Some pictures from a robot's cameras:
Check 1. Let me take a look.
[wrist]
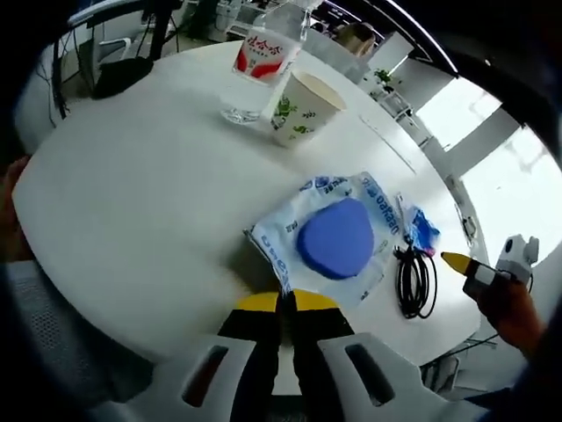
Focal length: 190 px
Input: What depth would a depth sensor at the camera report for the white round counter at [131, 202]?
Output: Roughly 11 cm.
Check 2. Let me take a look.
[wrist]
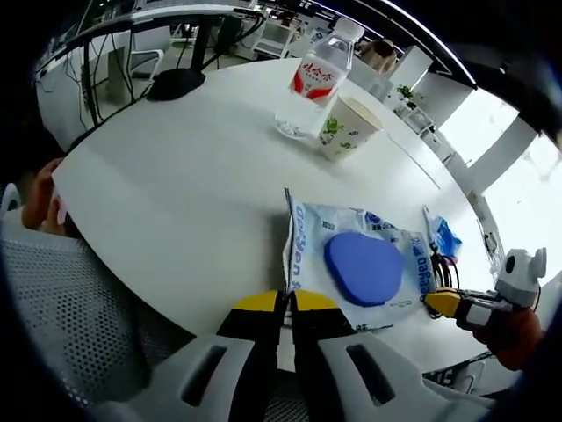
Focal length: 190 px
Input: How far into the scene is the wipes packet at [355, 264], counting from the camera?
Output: Roughly 15 cm.
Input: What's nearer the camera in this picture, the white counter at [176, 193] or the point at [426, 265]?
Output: The white counter at [176, 193].
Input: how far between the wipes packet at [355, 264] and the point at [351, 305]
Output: Roughly 4 cm.
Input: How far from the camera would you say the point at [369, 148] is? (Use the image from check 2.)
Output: Roughly 34 cm.
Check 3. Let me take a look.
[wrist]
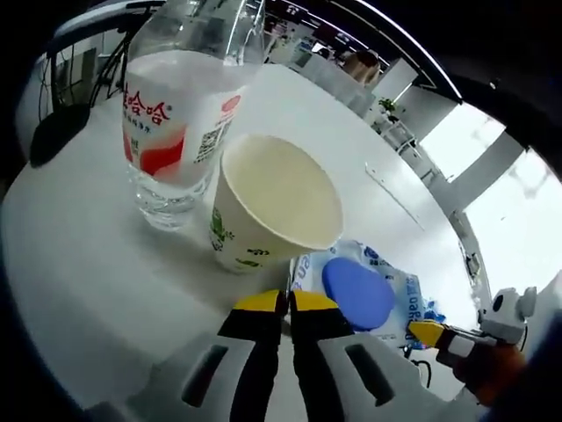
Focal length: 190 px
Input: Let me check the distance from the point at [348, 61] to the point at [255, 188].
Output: Roughly 281 cm.
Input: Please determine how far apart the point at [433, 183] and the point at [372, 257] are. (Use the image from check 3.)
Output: Roughly 149 cm.
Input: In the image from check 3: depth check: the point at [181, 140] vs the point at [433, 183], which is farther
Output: The point at [433, 183].
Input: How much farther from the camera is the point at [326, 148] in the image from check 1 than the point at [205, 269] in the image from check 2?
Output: 14 cm.
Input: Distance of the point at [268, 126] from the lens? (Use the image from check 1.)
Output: Roughly 22 cm.
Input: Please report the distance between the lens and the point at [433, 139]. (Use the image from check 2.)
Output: Roughly 244 cm.
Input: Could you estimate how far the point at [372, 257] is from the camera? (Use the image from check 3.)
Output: Roughly 21 cm.
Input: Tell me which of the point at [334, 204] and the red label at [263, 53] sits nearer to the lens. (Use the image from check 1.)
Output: The red label at [263, 53].
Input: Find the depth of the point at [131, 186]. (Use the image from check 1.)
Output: Roughly 11 cm.
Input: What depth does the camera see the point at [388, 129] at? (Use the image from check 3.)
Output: Roughly 270 cm.
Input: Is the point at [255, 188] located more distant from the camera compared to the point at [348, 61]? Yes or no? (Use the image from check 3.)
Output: No.
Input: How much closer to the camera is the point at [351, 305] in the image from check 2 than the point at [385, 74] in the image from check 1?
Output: 233 cm.
